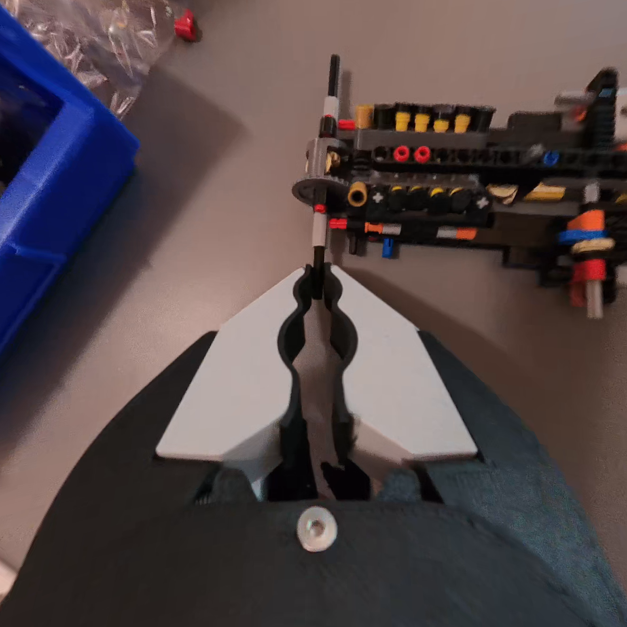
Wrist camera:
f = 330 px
- Need to know the nearer one: the surface at <532, 242> or the surface at <257, 175>.
= surface at <532, 242>
- camera distance: the long black axle near <319, 257> less than the surface at <160, 307>?
= Yes
- Out of the surface at <488, 259> and the surface at <458, 161>, which one is the farther away?
= surface at <488, 259>
- What's the straight distance from the surface at <257, 175> over to the surface at <488, 259>, in mm?
= 123
- Depth of the blue bin near <6, 200> from the viewer, in mm?
= 123
